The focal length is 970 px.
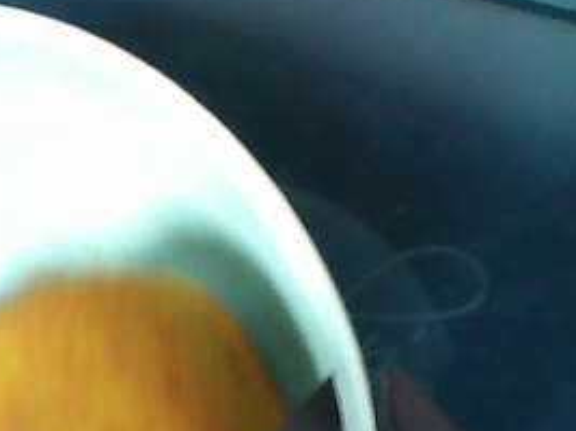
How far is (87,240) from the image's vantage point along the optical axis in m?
0.15

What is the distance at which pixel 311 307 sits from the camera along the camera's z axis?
0.10 metres

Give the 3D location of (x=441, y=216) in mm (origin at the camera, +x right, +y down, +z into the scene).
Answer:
(27, 0, 167)

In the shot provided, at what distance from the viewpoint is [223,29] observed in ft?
0.59

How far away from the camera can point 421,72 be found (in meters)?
0.17

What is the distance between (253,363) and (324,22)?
6.9 centimetres

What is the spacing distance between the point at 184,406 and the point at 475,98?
0.253ft

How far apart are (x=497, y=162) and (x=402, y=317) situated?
0.104ft

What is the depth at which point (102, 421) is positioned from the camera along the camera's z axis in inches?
4.85

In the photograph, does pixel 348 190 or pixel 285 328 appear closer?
pixel 285 328

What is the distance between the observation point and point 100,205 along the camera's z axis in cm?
14.3

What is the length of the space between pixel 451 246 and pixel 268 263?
0.150 ft

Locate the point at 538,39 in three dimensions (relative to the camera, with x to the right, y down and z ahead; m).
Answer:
(0.044, -0.031, 0.168)

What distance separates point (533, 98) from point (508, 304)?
3.6 centimetres

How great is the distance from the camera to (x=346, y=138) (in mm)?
173

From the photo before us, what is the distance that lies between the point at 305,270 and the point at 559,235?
7.8cm

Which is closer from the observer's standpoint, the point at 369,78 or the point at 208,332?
the point at 208,332

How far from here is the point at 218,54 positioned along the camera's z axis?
180 millimetres

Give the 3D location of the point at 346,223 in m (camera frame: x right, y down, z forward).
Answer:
(0.010, 0.001, 0.171)

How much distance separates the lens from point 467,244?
0.544 feet
